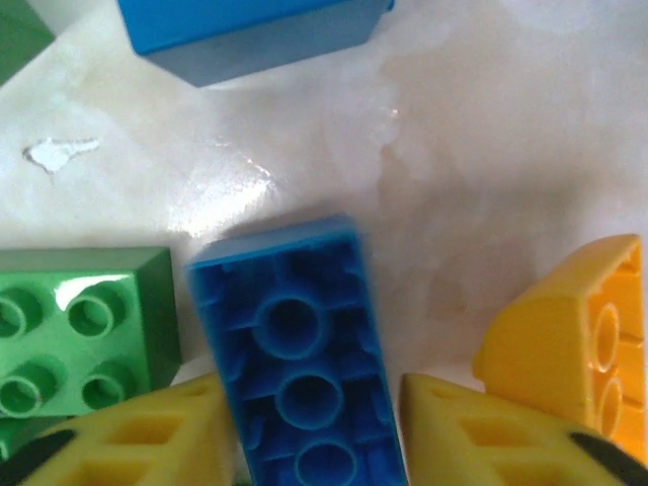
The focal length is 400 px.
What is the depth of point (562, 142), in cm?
9.0
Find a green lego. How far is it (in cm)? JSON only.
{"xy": [81, 329], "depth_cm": 7.5}
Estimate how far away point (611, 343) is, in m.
0.068
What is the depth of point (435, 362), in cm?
10.3
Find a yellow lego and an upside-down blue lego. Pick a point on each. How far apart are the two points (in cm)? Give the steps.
Yellow lego: pixel (577, 344), depth ≈ 6.1 cm
Upside-down blue lego: pixel (294, 344), depth ≈ 8.0 cm
Difference in the image plane ≈ 4.5 cm
Depth difference = 8.0 - 6.1 = 1.9 cm
Straight-line distance = sqrt(difference in the image plane^2 + depth difference^2) = sqrt(4.5^2 + 1.9^2) = 4.9 cm
